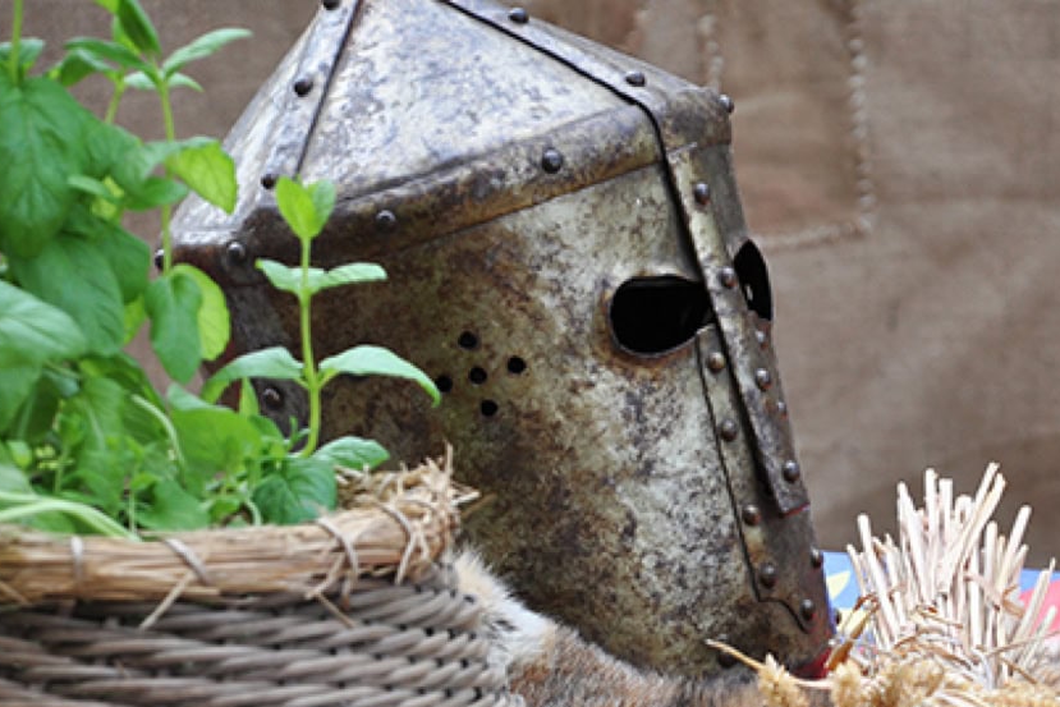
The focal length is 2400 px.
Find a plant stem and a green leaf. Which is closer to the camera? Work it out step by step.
Plant stem: pixel (307, 350), depth ≈ 99.0 cm
Green leaf: pixel (30, 156), depth ≈ 87.0 cm
Compare the depths: 87.0 < 99.0
Closer to the camera: green leaf
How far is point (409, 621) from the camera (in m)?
0.915
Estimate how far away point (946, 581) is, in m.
1.375
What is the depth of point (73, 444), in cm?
90.0
